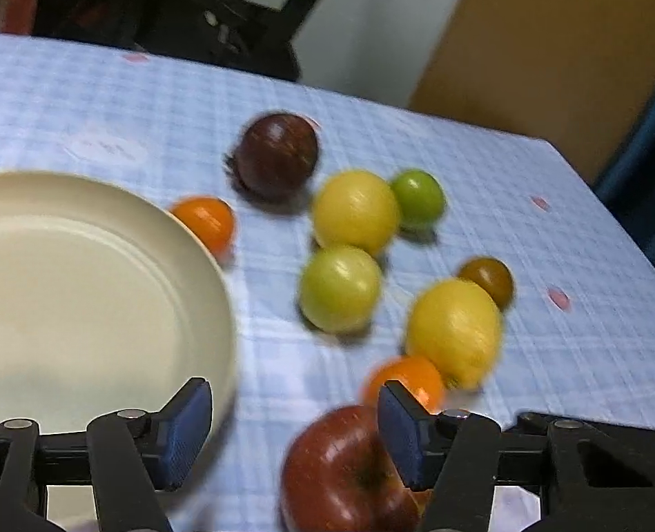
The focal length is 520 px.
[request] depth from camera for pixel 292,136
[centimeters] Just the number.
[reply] 32.3
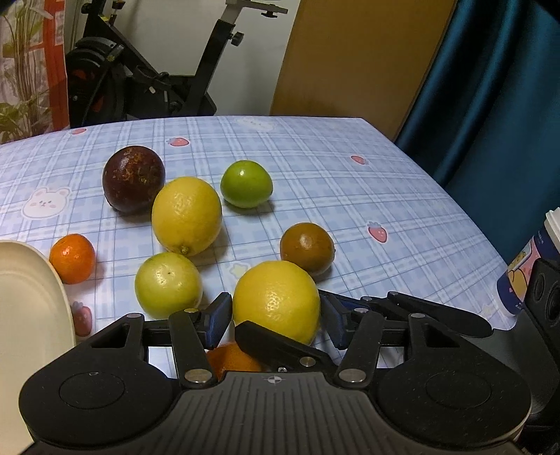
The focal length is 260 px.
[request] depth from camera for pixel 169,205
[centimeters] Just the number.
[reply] 17.0
